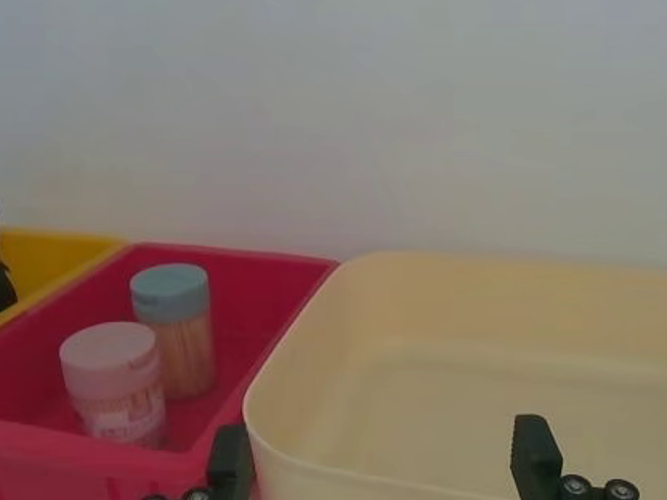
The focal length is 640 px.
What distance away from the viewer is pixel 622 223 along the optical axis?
1.549ft

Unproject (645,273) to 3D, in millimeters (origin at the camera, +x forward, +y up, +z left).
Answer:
(436, -16, -219)

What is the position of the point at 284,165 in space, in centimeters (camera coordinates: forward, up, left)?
(53.5, 6.9, 4.0)

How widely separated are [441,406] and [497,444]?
5.0 centimetres

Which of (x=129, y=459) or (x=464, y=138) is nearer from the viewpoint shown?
(x=129, y=459)

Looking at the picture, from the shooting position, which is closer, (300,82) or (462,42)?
(462,42)

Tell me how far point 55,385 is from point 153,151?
8.92 inches

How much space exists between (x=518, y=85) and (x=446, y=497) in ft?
1.06

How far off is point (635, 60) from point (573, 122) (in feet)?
0.18

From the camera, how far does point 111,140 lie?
572 millimetres

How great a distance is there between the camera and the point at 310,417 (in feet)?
1.28

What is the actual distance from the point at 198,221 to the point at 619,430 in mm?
383

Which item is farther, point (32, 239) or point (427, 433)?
point (32, 239)

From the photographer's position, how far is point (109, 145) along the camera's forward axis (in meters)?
0.57

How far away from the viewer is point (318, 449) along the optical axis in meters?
0.38

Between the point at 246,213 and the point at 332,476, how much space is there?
0.34 metres

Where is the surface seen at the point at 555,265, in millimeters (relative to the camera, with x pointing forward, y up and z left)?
(454, -11, -161)

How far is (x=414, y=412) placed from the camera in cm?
41.4

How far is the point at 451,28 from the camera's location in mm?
460

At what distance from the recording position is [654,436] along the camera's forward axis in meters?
0.38

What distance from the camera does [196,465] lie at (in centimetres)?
26.5

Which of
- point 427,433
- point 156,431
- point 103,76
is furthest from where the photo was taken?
point 103,76

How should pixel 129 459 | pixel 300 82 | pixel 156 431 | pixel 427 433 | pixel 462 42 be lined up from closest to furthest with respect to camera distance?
pixel 129 459 < pixel 156 431 < pixel 427 433 < pixel 462 42 < pixel 300 82
